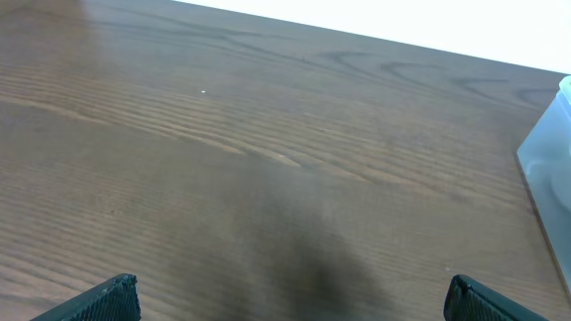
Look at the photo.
The container at <559, 153> lies roughly 349 mm from the fingertips.
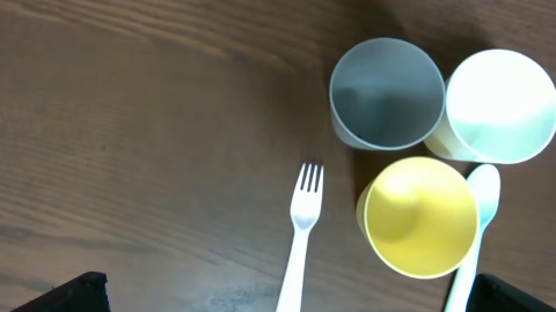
The fork at <307, 193> lies roughly 230 mm from the fingertips.
